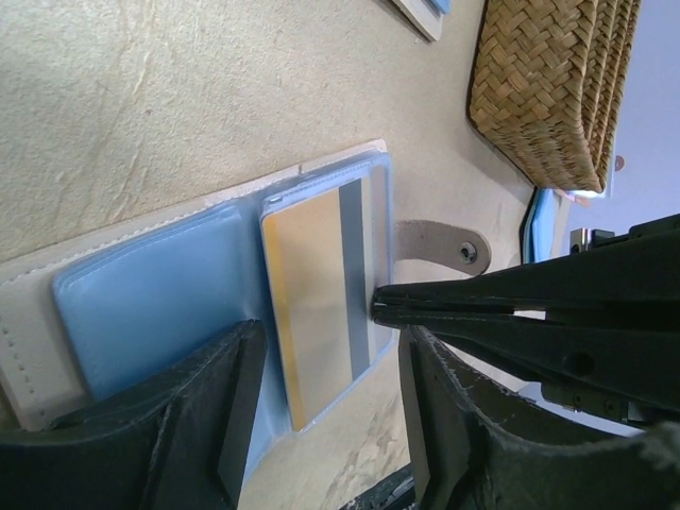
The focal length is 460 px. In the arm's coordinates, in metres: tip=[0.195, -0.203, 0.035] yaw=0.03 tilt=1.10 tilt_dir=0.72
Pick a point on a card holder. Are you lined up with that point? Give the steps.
Card holder: at (14, 308)
Going straight down, the gripper lands at: (289, 321)
Gap right in the picture ≈ -0.075 m
Gap up in the picture ≈ 0.024 m
Picture right, in the arm's axes = (cos(yaw), sin(yaw)) = (cos(0.03), sin(0.03)) = (1.000, 0.030)
Picture up, in the arm's axes = (-sin(yaw), cos(yaw)) = (-0.030, 1.000)
Move = gap right × picture right + gap up × picture up = -0.075 × (1.000, 0.030) + 0.024 × (-0.030, 1.000) = (-0.076, 0.022) m
Goal = tip + move = (0.195, -0.203) + (-0.076, 0.022) = (0.119, -0.181) m
Length of the move = √((-0.076)² + 0.022²) = 0.079 m
Lined up (within 0.02 m)? 0.079 ≥ 0.02, so no
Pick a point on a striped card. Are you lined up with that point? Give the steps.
Striped card: at (317, 298)
Going straight down, the gripper lands at: (289, 321)
Gap right in the picture ≈ 0.013 m
Gap up in the picture ≈ 0.005 m
Picture right, in the arm's axes = (cos(yaw), sin(yaw)) = (cos(0.03), sin(0.03)) = (1.000, 0.030)
Picture up, in the arm's axes = (-sin(yaw), cos(yaw)) = (-0.030, 1.000)
Move = gap right × picture right + gap up × picture up = 0.013 × (1.000, 0.030) + 0.005 × (-0.030, 1.000) = (0.013, 0.005) m
Goal = tip + move = (0.195, -0.203) + (0.013, 0.005) = (0.208, -0.198) m
Length of the move = √(0.013² + 0.005²) = 0.014 m
Lined up (within 0.02 m)? 0.014 < 0.02, so yes
